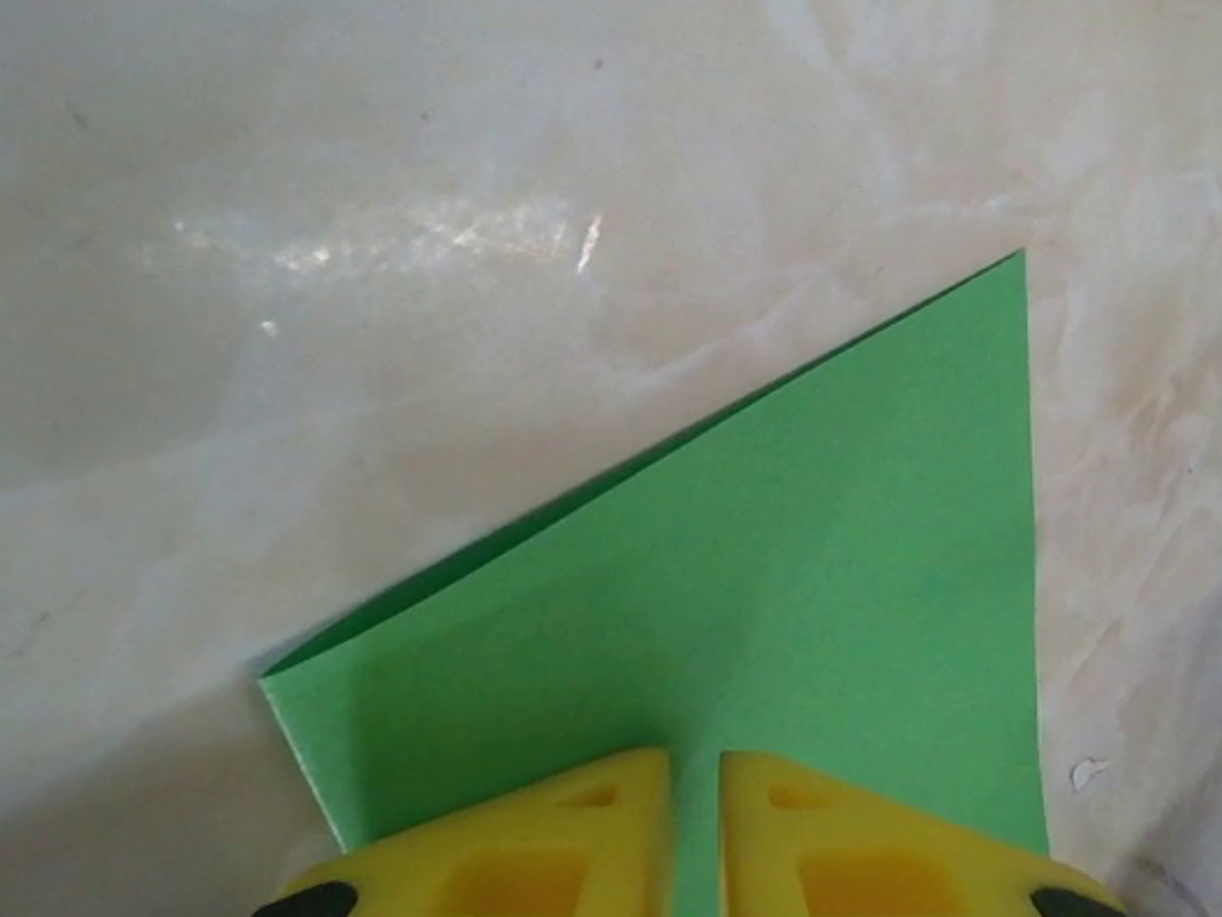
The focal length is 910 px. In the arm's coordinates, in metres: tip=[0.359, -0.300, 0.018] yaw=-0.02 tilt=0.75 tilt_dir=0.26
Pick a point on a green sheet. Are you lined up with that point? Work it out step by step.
Green sheet: at (799, 582)
Going straight down, the gripper lands at: (678, 785)
Offset right in the image: about 0.017 m
Offset up in the image: about 0.019 m
Image right, in the arm's axes = (cos(yaw), sin(yaw)) = (cos(-0.02), sin(-0.02)) = (1.000, -0.020)
Image up, in the arm's axes = (-sin(yaw), cos(yaw)) = (0.020, 1.000)
Move = offset right * image right + offset up * image up = 0.017 * (1.000, -0.020) + 0.019 * (0.020, 1.000) = (0.017, 0.019) m
Goal = tip + move = (0.359, -0.300) + (0.017, 0.019) = (0.376, -0.281) m
Length of the move = sqrt(0.017^2 + 0.019^2) = 0.025 m
Lined up (within 0.02 m)? 0.025 >= 0.02, so no
